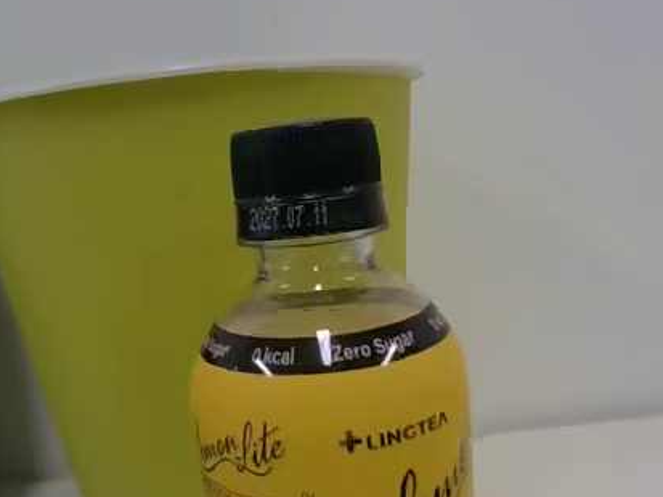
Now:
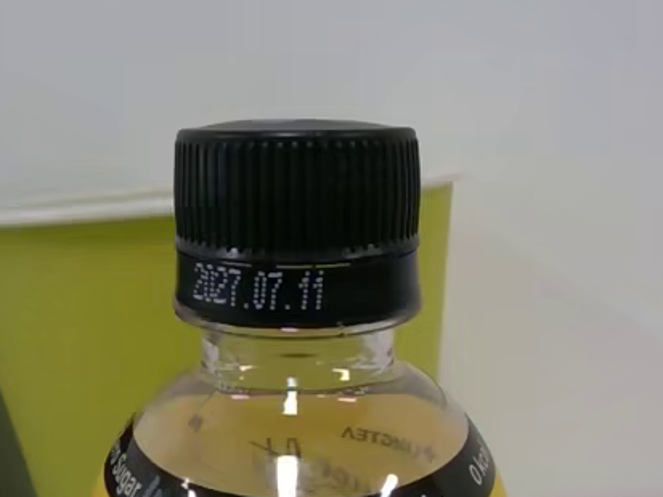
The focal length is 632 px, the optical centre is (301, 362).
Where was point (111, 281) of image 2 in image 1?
[121, 144]
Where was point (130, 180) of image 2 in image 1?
hidden
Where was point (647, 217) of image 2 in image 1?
[586, 135]
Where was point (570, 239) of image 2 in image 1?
[519, 158]
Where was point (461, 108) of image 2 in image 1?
[415, 36]
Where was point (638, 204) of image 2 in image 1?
[577, 123]
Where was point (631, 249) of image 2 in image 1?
[573, 165]
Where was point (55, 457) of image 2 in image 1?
[66, 332]
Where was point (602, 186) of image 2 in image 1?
[545, 107]
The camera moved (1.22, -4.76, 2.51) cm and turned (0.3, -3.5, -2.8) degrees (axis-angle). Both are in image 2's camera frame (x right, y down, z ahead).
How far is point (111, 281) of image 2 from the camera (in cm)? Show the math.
Match in image 1: (121, 144)
Lens distortion: small
Without the rotation = (121, 144) rotated by (-0.3, 3.5, 2.8) degrees = (173, 143)
Disparity in y = 143 - 281 = -138 px
Pixels from centre = 143 - 362 = -219 px
Depth = (focal length * move down - pixels from centre * move ahead) / disparity = (632 * (-4.76) - (-219) * 2.51) / (-138) = (-3008.32 - (-549.69)) / (-138) = -2458.63 / (-138) = 17.8 cm
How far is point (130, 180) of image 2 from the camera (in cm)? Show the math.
Match in image 1: hidden, so can't triangulate
Estimated depth ~ 34.8 cm
